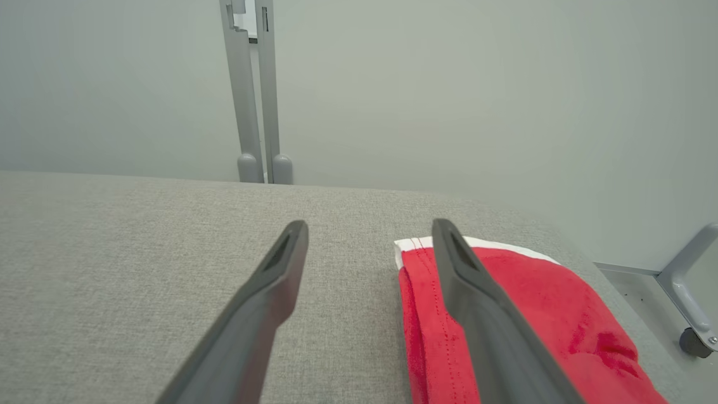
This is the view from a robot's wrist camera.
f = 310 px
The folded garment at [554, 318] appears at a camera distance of 0.20 m.
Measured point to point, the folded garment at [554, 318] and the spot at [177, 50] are 0.63 m apart.
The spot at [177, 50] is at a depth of 0.52 m.
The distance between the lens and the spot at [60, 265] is 0.22 m.
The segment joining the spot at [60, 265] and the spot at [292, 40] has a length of 0.45 m.
